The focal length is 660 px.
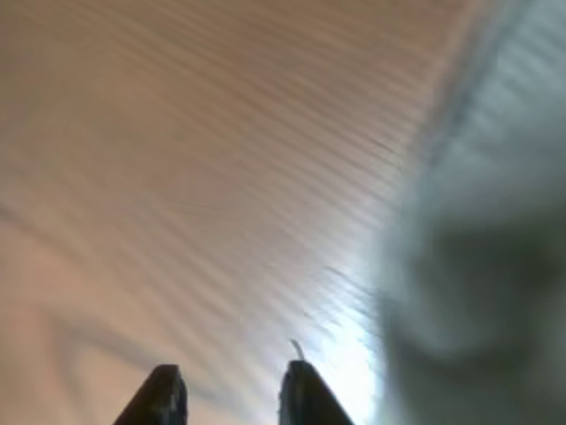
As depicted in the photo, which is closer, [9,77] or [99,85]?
[99,85]

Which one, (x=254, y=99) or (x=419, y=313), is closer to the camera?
(x=419, y=313)

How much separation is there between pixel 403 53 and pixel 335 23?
0.079 ft

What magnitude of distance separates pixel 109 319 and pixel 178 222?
0.06 m

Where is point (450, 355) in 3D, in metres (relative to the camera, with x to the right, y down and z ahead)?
(0.046, 0.039, 0.188)

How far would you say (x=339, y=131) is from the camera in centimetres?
19.8

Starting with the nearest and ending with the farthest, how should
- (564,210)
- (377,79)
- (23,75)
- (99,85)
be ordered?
1. (564,210)
2. (377,79)
3. (99,85)
4. (23,75)

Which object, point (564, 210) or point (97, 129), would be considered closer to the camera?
point (564, 210)

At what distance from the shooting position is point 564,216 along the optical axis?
0.546ft

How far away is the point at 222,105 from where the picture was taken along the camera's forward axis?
221mm

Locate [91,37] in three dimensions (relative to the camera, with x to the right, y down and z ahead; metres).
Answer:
(-0.077, -0.070, 0.254)

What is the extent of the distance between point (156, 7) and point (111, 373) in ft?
0.49

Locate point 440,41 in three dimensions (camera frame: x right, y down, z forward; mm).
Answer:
(42, -46, 177)

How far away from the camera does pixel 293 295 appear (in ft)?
0.70

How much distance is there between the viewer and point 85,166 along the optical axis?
0.27 meters

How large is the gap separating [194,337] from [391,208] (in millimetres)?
94

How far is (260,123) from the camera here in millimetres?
214

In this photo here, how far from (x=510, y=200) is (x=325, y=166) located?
0.181 feet

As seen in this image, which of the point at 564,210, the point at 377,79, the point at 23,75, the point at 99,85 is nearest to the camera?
the point at 564,210

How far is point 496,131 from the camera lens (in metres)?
0.17

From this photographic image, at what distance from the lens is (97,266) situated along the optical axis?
10.58 inches

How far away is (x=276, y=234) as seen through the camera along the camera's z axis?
215 mm

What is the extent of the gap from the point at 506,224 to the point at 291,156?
6.8cm
